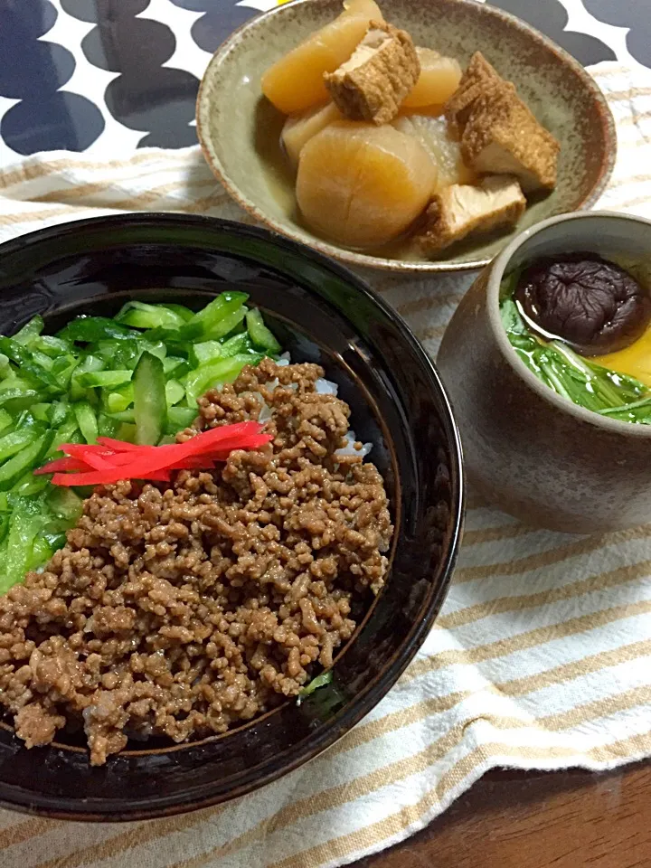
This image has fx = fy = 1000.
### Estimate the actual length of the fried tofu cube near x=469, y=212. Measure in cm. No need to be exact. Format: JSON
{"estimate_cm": 4}

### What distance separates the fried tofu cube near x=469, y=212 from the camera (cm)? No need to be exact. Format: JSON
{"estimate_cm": 35}

